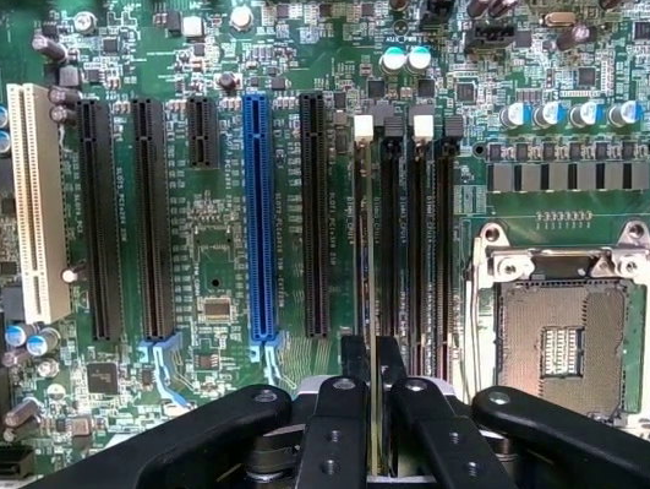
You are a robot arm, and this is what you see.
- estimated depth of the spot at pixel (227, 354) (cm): 19.2
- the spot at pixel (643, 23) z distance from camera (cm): 17.5
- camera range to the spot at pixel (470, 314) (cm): 18.6
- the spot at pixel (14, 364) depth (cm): 18.2
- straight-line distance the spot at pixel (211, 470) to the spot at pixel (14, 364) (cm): 12.7
